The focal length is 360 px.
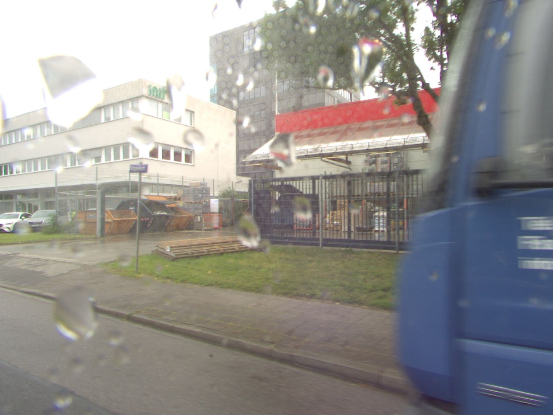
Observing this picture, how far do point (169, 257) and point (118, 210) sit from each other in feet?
45.9

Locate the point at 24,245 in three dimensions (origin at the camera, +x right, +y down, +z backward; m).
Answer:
(-11.78, 1.70, -16.75)

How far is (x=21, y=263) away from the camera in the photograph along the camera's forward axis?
444 inches

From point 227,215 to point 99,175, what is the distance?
12.7 m

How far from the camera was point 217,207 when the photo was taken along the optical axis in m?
28.0

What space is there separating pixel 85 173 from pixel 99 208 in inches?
742

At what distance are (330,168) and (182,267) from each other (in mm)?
19654

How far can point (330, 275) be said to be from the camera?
8.08 m

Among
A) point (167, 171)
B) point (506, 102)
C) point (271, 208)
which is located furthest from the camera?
point (167, 171)

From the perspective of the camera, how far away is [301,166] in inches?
1126

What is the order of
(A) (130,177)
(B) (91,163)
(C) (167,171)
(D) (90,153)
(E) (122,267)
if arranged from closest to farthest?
1. (E) (122,267)
2. (A) (130,177)
3. (C) (167,171)
4. (D) (90,153)
5. (B) (91,163)

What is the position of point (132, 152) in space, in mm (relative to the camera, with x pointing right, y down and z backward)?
(-12814, -4665, -31887)

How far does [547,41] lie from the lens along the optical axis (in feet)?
4.06

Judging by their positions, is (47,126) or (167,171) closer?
(167,171)

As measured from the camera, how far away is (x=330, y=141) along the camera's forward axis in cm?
2745

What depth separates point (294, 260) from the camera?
32.6 ft

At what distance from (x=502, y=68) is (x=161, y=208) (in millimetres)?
24500

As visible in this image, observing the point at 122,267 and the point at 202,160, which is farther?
the point at 202,160

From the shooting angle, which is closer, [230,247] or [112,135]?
[230,247]

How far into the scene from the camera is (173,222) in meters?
24.4

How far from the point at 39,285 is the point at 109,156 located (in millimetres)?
29087

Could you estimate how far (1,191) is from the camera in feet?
137

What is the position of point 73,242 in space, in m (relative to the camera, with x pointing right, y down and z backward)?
(-9.35, 1.56, -16.46)
